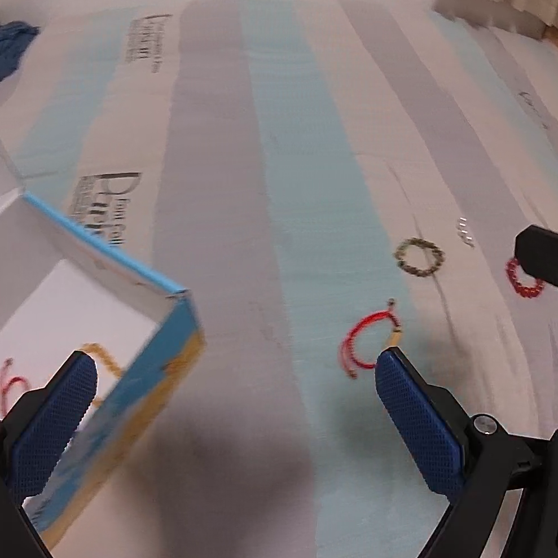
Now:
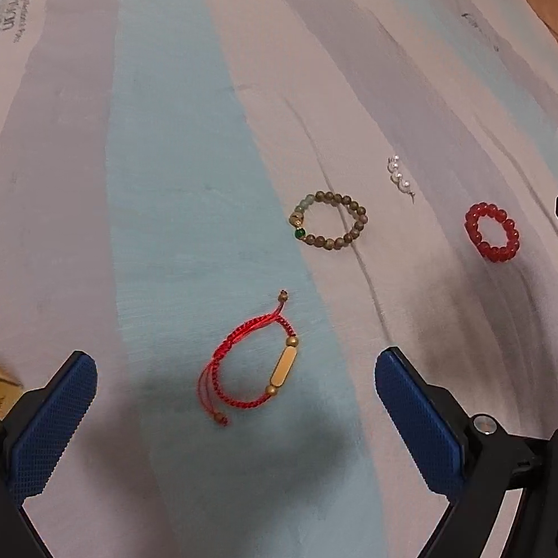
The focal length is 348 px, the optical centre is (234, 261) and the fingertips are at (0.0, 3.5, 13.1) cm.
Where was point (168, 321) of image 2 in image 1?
[319, 309]
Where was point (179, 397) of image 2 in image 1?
[326, 358]
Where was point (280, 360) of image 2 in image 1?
[389, 341]
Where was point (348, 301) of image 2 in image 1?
[430, 311]
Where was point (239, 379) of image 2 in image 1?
[365, 351]
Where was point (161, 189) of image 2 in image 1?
[307, 220]
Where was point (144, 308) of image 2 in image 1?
[302, 299]
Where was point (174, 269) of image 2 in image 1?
[321, 276]
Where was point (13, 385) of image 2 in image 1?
[202, 341]
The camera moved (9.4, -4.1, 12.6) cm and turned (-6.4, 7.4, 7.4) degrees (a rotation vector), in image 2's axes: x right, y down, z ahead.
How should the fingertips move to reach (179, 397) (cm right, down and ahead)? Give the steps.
Same point in image 1: (326, 358)
Lens distortion: too large to triangulate
Depth ≈ 21.9 cm
Right of the camera ≈ -3.7 cm
Down from the camera ≈ 9.2 cm
Offset = (right, down, depth) - fingertips = (-3.7, 9.2, 21.9) - (0.0, 3.5, 13.1) = (-3.7, 5.7, 8.8) cm
Between the fingers? no
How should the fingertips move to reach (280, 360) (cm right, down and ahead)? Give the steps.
Same point in image 1: (389, 341)
Lens distortion: large, but it has little effect on this depth
With the camera's turn undone = (389, 341) rotated by (6.4, -7.4, -7.4) degrees = (342, 282)
Shift in y = 282 - 360 = -78 px
Pixels from centre = 282 - 261 = 21 px
Depth = (focal length * move down - pixels from centre * move ahead) / shift = (348 * (-4.1) - 21 * 12.6) / (-78) = (-1426.8 - 264.6) / (-78) = -1691.4 / (-78) = 21.7 cm
Right of the camera ≈ 3.0 cm
Down from the camera ≈ 6.4 cm
Offset = (right, down, depth) - fingertips = (3.0, 6.4, 21.7) - (0.0, 3.5, 13.1) = (3.0, 2.9, 8.6) cm
Between the fingers? no
